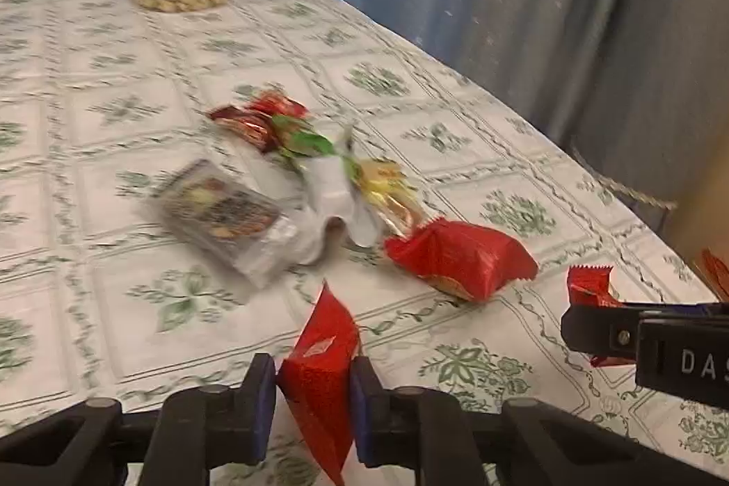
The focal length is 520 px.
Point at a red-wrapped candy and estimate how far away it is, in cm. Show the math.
Location: (465, 261)
Edges: (450, 293), (470, 224)
Size in pixels = √((470 - 450)² + (293 - 224)²) = 72 px
Actual size ≈ 3.4 cm
Depth = focal length · actual size / size in pixels = 520 · 3.4 / 72 = 24.6 cm
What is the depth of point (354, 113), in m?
0.372
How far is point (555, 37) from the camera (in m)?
1.112
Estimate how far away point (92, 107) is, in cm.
33.4
